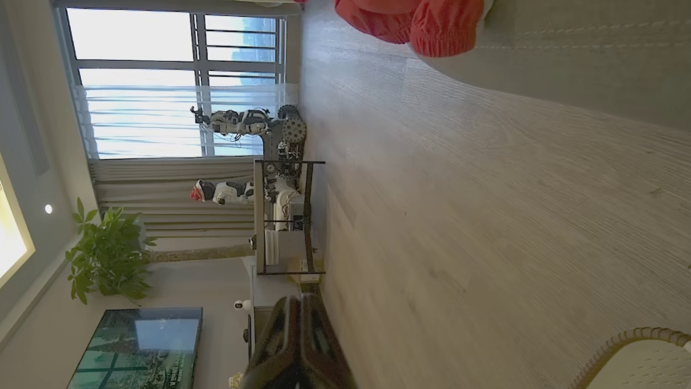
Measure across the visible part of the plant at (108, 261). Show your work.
Physical size ≈ 78.0 cm
Endpoints: (105, 294), (114, 209)
Size in the image = √((114 - 105)² + (294 - 209)²) = 85 px
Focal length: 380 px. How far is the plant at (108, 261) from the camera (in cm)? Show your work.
Distance from the camera = focal length · physical size / size in the image = 380 · 78.0 / 85 = 348.7 cm
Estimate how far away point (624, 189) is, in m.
0.495
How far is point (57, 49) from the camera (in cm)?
327.0
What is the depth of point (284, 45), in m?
3.387
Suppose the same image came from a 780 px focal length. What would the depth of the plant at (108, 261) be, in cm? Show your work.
Distance from the camera = focal length · physical size / size in the image = 780 · 78.0 / 85 = 715.8 cm
